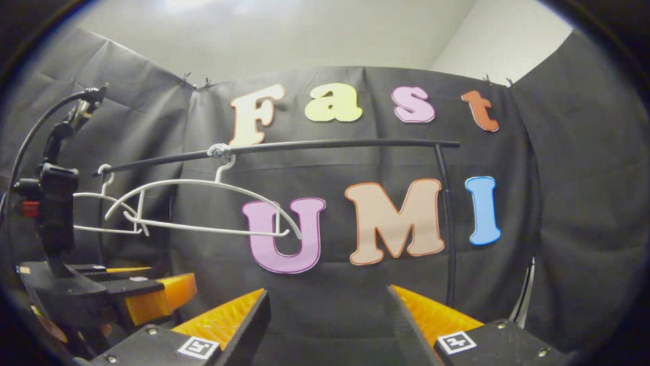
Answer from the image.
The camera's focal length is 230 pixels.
Of pixel 308,263 and pixel 445,336, which sits deeper in the scene? pixel 308,263
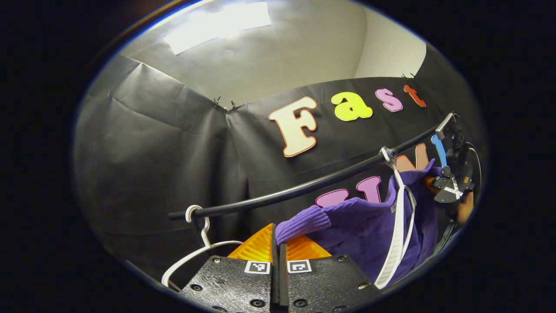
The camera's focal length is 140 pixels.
Of pixel 231,133 and pixel 240,74, which sits deeper in the scene? pixel 240,74
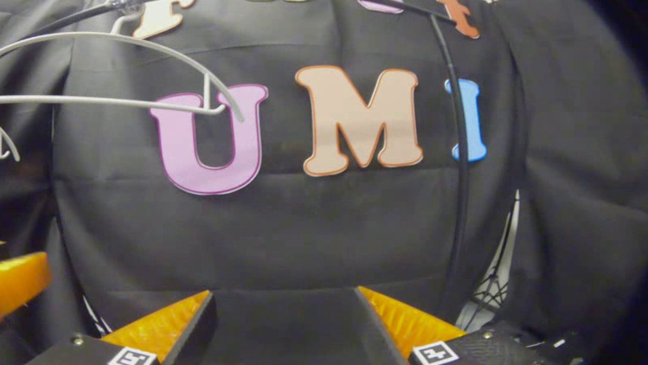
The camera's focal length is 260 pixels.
Of pixel 491,198 and pixel 253,112, which sits deeper in the scene? pixel 491,198
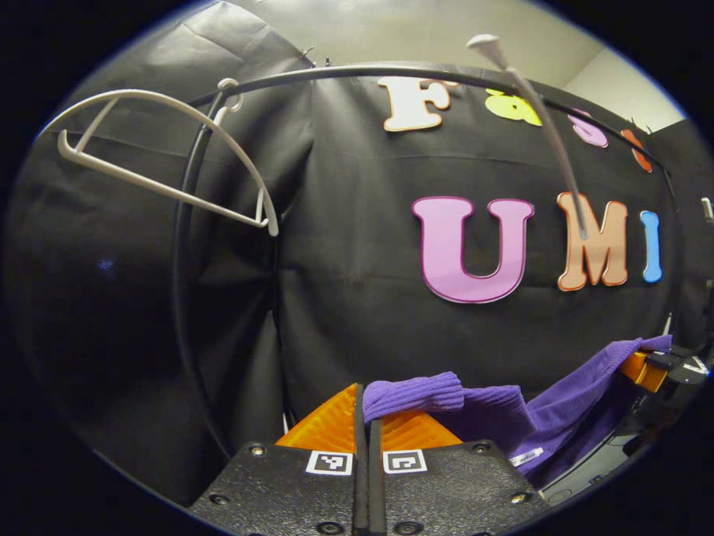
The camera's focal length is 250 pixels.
Of pixel 214,303 and pixel 165,362, which sits deeper in the scene? pixel 214,303
